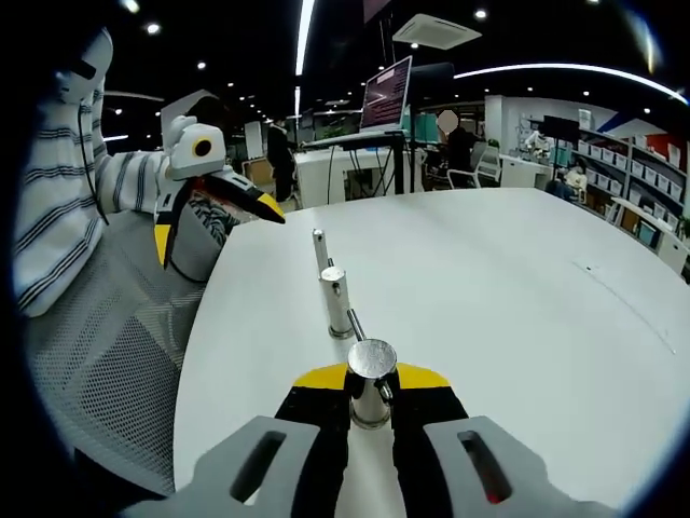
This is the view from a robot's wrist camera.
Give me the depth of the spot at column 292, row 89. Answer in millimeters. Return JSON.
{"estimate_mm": 3962}
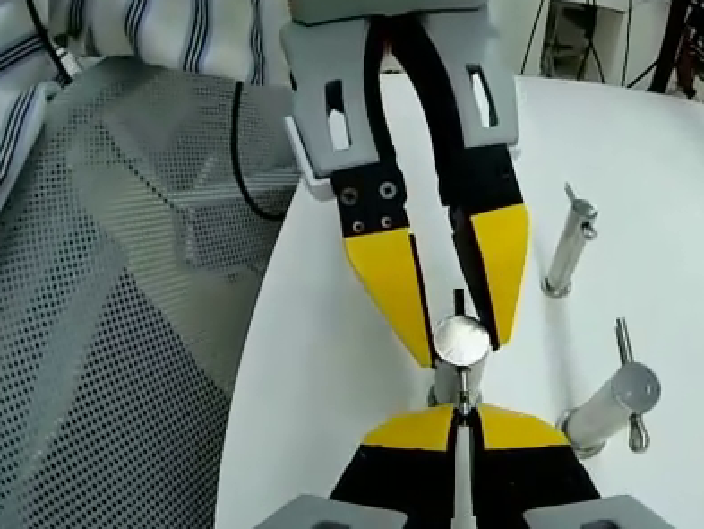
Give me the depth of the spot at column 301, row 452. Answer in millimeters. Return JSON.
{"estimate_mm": 168}
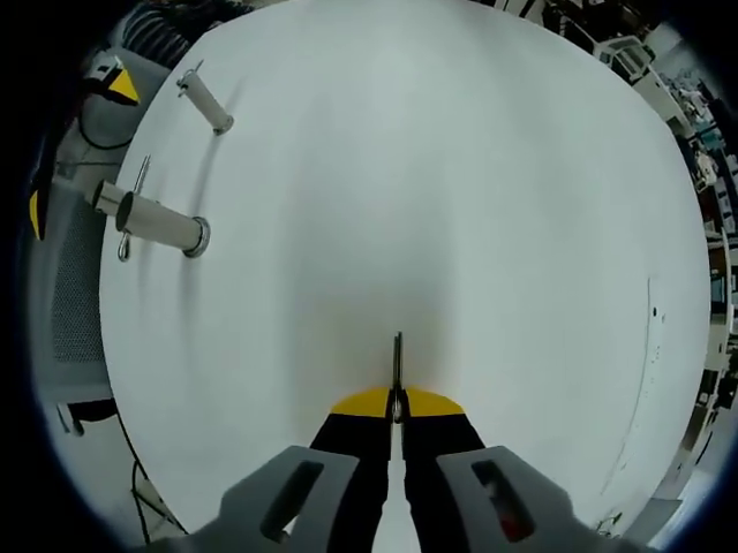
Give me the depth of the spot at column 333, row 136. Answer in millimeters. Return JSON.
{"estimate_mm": 129}
